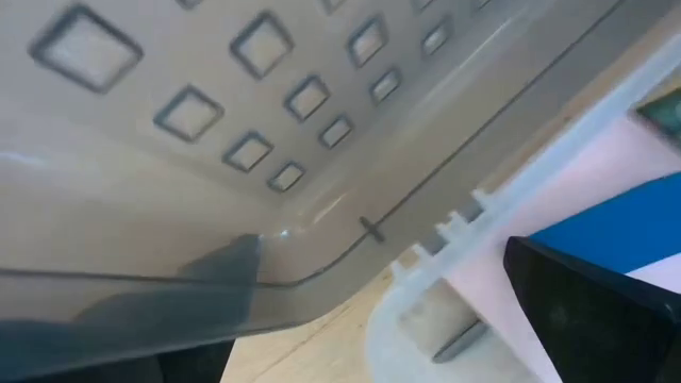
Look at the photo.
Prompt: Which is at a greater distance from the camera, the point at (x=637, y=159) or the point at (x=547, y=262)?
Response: I think the point at (x=637, y=159).

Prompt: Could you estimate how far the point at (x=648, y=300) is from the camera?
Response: Depth: 2.5 in.

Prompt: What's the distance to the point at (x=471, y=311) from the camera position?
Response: It's about 5.1 in away.

